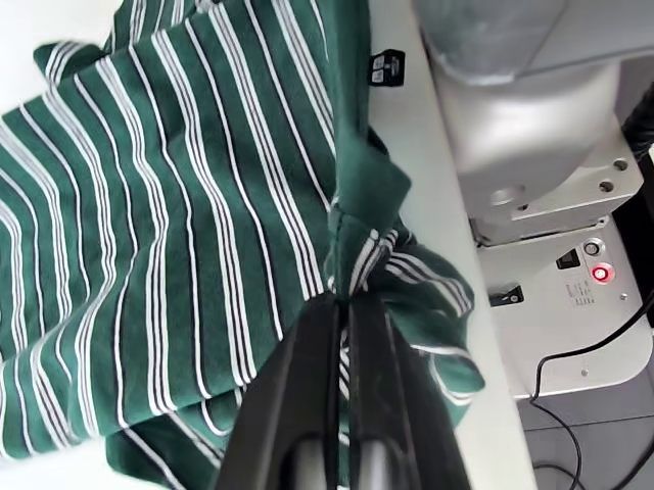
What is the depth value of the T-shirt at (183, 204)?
roughly 152 millimetres

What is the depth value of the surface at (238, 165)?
roughly 149 millimetres

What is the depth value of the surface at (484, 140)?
roughly 175 millimetres

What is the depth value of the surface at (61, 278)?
roughly 192 millimetres

